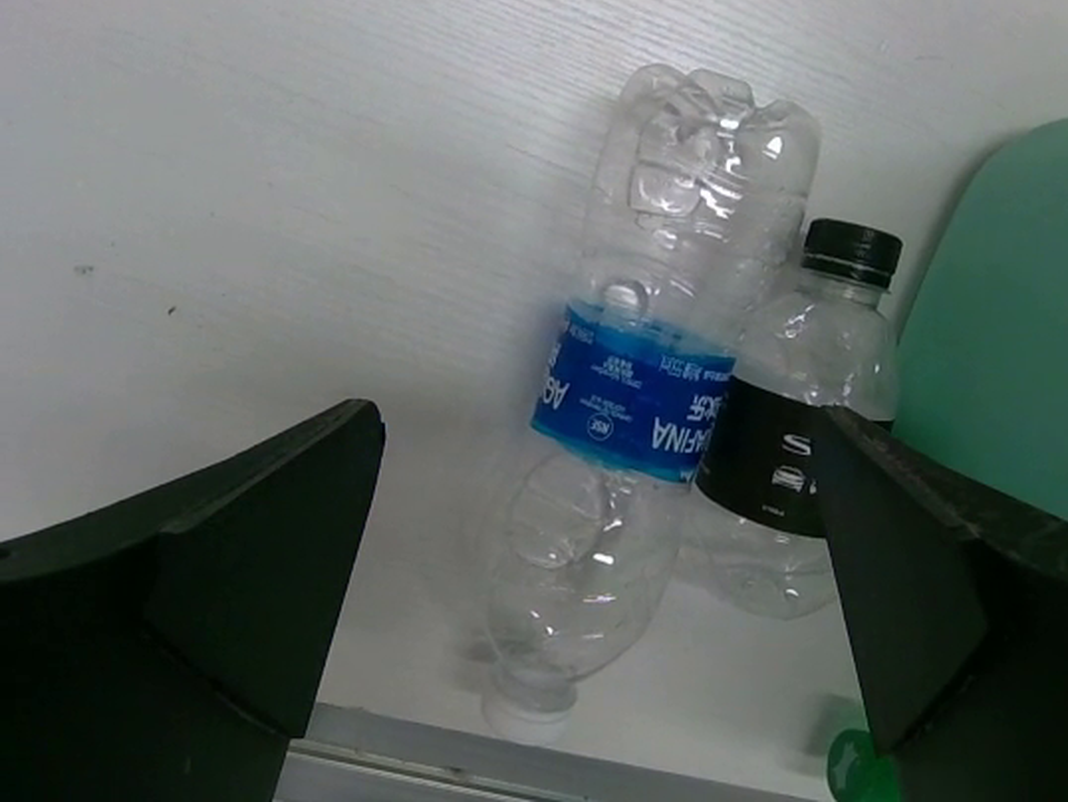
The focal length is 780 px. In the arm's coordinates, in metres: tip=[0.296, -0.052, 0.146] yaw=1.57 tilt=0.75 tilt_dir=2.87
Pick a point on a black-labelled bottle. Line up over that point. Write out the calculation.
Black-labelled bottle: pixel (818, 346)
Spot straight below the gripper: (518, 319)
Offset right in the picture ≈ 0.092 m
Offset up in the picture ≈ -0.006 m
Picture right, in the arm's axes = (cos(yaw), sin(yaw)) = (cos(1.57), sin(1.57)) = (0.001, 1.000)
Picture up, in the arm's axes = (-sin(yaw), cos(yaw)) = (-1.000, 0.001)
Move = offset right × picture right + offset up × picture up = 0.092 × (0.001, 1.000) + (-0.006) × (-1.000, 0.001) = (0.006, 0.092) m
Goal = tip + move = (0.296, -0.052) + (0.006, 0.092) = (0.302, 0.040) m
Distance to move = √(0.006² + 0.092²) = 0.092 m
Lined up already (within 0.02 m)? 0.092 ≥ 0.02, so no
